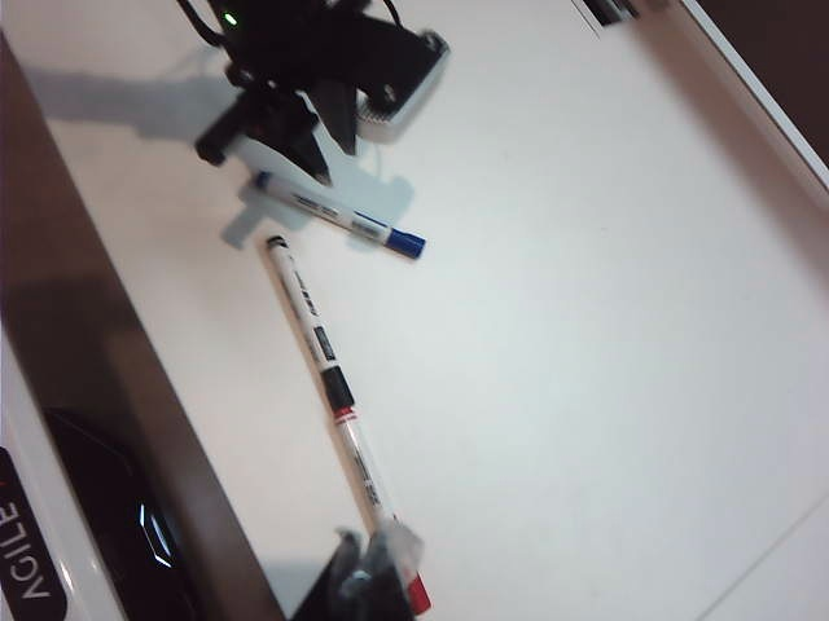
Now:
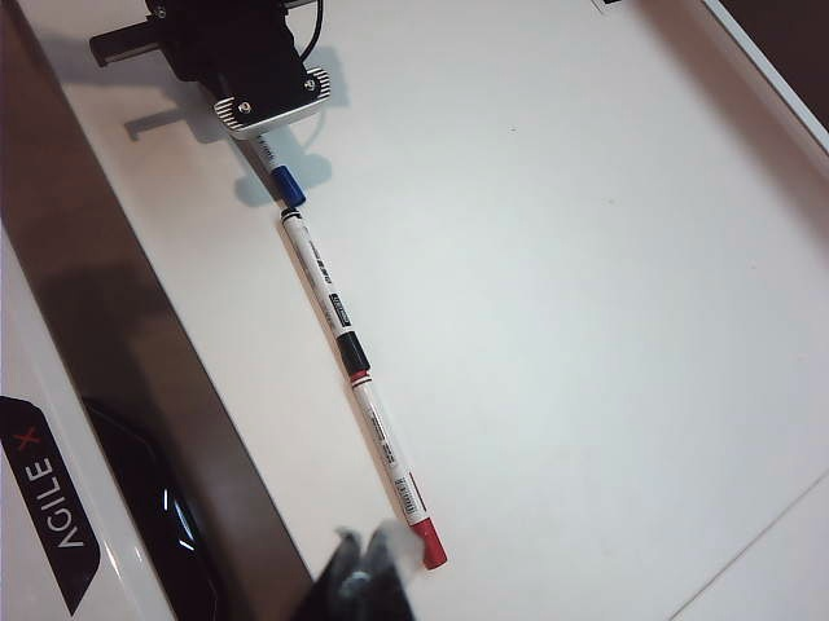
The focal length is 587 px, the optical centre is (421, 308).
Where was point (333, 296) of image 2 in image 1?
[318, 329]
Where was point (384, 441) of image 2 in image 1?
[367, 482]
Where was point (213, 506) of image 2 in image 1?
[190, 520]
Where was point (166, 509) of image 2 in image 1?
[142, 523]
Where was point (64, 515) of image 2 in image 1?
[29, 563]
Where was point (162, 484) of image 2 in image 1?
[138, 496]
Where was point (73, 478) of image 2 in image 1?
[39, 522]
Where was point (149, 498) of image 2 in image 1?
[123, 510]
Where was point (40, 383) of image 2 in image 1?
[9, 424]
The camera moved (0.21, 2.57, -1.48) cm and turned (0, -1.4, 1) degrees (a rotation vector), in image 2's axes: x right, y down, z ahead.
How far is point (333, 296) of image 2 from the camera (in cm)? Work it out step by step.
In image 1: (318, 329)
Lens distortion: small
With the camera's turn undone = (318, 329) rotated by (0, 1.4, -1) degrees = (333, 331)
Shift in y = 331 − 296 = 35 px
Pixels from centre = 331 − 308 = 23 px
Depth = (focal length × move down − pixels from centre × move ahead) / shift = (587 × 2.57 − 23 × (-1.48)) / 35 = (1508.59 − (-34.04)) / 35 = 1542.63 / 35 = 44.1 cm
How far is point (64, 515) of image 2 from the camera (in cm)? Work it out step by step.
In image 1: (29, 563)
Lens distortion: small
With the camera's turn undone = (29, 563) rotated by (0, 1.4, -1) degrees = (54, 566)
Shift in y = 566 − 515 = 51 px
Pixels from centre = 566 − 308 = 258 px
Depth = (focal length × move down − pixels from centre × move ahead) / shift = (587 × 2.57 − 258 × (-1.48)) / 51 = (1508.59 − (-381.84)) / 51 = 1890.43 / 51 = 37.1 cm
